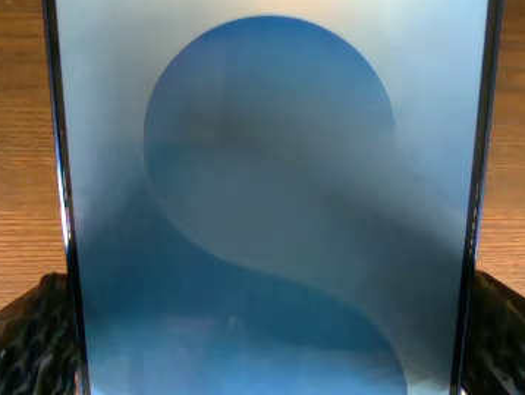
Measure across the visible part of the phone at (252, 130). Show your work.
Actual size ≈ 7.3 cm
Endpoints: (56, 130), (487, 130)
Size in the image = 487 − 56 = 431 px
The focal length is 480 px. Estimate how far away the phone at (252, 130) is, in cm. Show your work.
Depth = focal length × actual size ÷ size in the image = 480 × 7.3 ÷ 431 = 8.1 cm
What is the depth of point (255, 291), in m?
0.08
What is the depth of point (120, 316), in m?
0.08
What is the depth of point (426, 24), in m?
0.08
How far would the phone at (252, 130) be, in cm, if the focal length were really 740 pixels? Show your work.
Depth = focal length × actual size ÷ size in the image = 740 × 7.3 ÷ 431 = 12.5 cm
